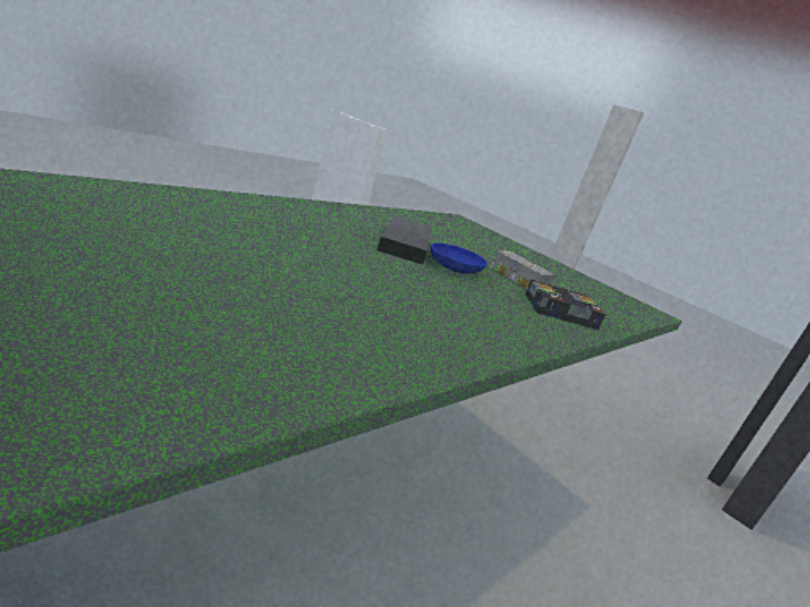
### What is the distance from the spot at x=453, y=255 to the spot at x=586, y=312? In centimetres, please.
35.0

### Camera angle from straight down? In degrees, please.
69

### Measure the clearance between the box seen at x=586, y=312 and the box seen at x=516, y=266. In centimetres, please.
2.6

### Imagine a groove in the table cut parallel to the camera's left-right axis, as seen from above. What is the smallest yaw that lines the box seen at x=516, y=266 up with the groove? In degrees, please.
52

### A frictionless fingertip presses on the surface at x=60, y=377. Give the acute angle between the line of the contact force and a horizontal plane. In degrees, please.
90

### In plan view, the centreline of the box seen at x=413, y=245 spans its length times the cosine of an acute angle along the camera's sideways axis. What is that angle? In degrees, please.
85

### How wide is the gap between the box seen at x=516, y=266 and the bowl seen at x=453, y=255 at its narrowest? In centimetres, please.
6.8

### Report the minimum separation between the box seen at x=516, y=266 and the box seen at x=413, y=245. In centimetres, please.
17.2

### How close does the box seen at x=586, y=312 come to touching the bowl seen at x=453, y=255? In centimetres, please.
10.6

